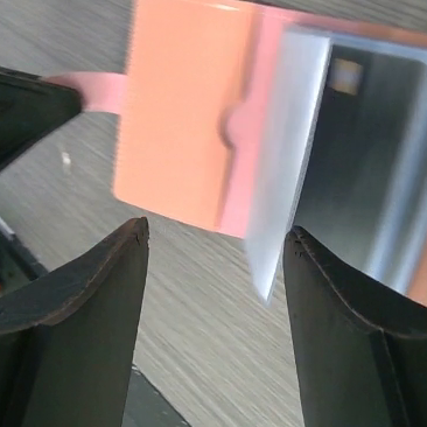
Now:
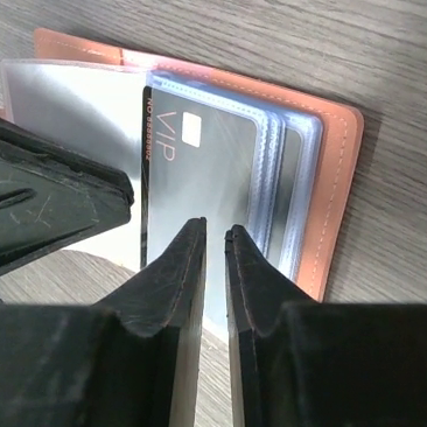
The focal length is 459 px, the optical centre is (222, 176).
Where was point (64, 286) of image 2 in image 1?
hidden
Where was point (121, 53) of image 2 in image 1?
[278, 12]
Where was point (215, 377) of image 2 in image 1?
hidden
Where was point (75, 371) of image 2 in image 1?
on the gripper
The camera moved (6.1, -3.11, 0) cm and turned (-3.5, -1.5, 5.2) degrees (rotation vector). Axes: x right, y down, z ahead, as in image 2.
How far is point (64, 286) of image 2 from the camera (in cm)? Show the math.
Match in image 1: hidden, so can't triangulate
Depth ≈ 28.4 cm
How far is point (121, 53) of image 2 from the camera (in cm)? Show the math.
Match in image 1: (278, 12)
Lens distortion: small
With the camera's turn undone = (278, 12) rotated by (3.5, 1.5, -5.2) degrees = (275, -26)
Parallax in x = 275 - 121 = 154 px
Pixels from centre = 275 - 222 = 53 px
Depth = (focal length × move right - pixels from centre × move ahead) / parallax = (459 × 6.1 - 53 × 0) / 154 = (2799.9 - 0) / 154 = 2799.9 / 154 = 18.2 cm
